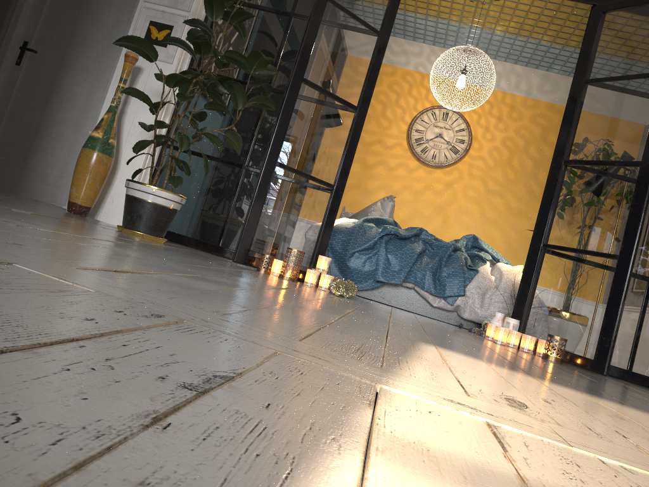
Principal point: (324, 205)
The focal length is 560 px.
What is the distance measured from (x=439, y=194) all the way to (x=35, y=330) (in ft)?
19.7

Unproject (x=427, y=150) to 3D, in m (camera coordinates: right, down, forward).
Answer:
(1.17, -0.62, 6.38)

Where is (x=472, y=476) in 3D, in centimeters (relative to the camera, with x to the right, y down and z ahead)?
(14, 25, 52)

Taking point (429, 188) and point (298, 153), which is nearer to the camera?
point (298, 153)

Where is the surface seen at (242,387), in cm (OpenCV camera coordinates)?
(-9, 19, 58)

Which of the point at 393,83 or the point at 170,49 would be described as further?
the point at 393,83

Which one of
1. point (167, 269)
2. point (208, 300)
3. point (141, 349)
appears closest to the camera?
point (141, 349)

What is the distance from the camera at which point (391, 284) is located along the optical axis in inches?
163

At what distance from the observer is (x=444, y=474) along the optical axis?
497 millimetres

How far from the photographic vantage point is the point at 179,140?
314 cm

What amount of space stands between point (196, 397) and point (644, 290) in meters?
3.63

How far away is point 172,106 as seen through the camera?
3966 millimetres

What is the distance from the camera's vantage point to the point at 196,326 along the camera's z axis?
0.86 metres

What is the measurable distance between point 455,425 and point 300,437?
0.31 metres

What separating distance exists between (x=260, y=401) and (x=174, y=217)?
2.82 meters

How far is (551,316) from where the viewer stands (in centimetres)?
335

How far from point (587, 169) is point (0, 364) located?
140 inches

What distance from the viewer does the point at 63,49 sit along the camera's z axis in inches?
175

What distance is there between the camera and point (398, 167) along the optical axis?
21.1ft

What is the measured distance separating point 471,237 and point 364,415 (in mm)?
4145

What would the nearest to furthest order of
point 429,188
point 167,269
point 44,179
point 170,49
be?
point 167,269 → point 170,49 → point 44,179 → point 429,188

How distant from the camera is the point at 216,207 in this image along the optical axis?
387 cm

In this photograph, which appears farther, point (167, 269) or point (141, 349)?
point (167, 269)
